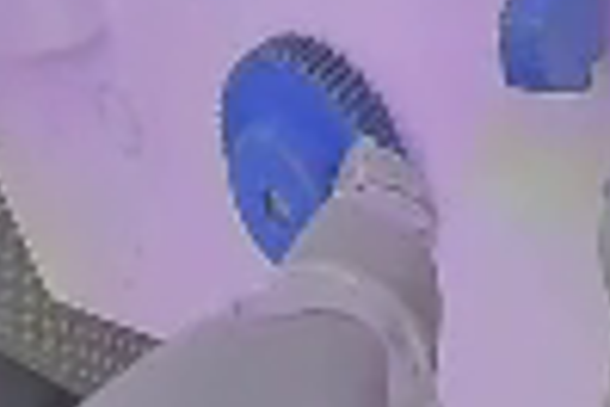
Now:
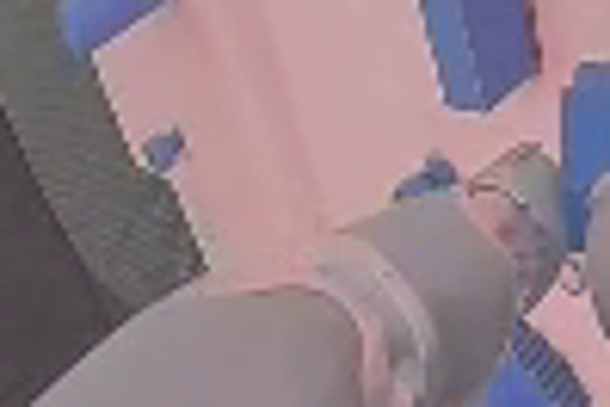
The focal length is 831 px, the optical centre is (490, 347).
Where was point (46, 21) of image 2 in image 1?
out of view
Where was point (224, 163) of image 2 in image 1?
out of view
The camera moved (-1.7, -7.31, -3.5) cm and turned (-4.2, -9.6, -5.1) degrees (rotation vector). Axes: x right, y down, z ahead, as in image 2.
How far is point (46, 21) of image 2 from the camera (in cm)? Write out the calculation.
Same point in image 1: out of view, so can't triangulate
Depth by eye ~ 43.3 cm
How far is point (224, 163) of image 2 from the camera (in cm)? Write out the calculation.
Same point in image 1: out of view, so can't triangulate
Depth by eye ~ 29.1 cm
